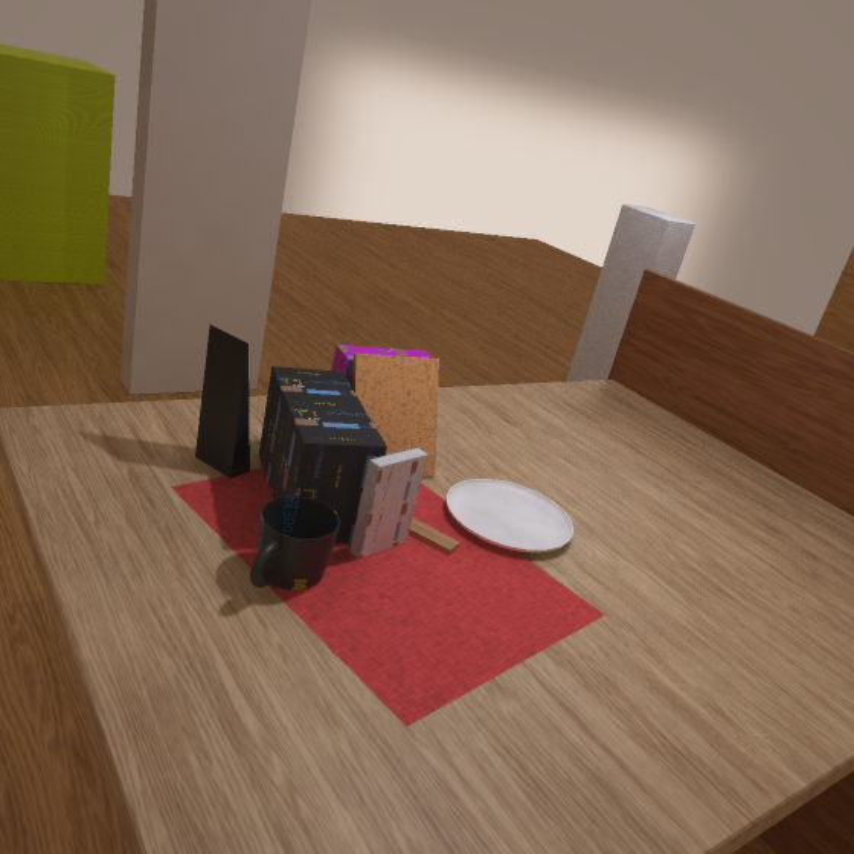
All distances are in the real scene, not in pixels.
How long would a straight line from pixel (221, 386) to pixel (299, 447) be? 6.1 inches
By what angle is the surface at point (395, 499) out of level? 90°
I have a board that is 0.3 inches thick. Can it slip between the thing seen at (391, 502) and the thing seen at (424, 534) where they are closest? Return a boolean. true
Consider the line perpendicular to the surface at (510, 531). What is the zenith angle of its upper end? 0°
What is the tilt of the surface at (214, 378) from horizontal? 90°
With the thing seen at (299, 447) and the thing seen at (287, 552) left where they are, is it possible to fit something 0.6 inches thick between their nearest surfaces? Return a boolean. false
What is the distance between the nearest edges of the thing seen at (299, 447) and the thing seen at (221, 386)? 0.7 inches
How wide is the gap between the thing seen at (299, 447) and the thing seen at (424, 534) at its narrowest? 1.4 inches
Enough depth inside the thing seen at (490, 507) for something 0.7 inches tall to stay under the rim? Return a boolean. false
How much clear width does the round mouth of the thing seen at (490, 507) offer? 6.1 inches
